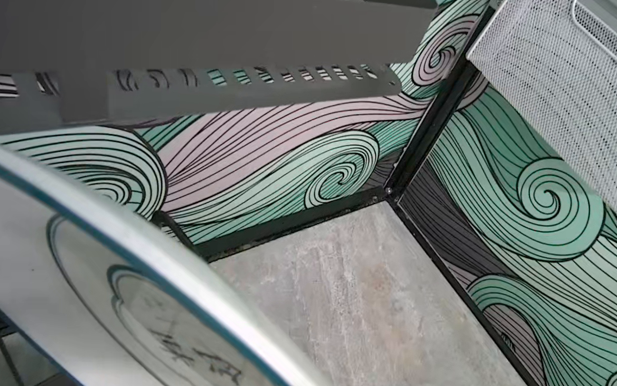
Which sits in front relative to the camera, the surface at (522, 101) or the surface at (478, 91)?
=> the surface at (522, 101)
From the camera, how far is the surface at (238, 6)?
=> about 166mm
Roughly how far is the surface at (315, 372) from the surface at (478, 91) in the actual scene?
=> about 624mm
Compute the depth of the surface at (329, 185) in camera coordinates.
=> about 651mm
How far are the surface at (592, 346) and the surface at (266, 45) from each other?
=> about 617mm
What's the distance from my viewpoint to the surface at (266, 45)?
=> about 186mm
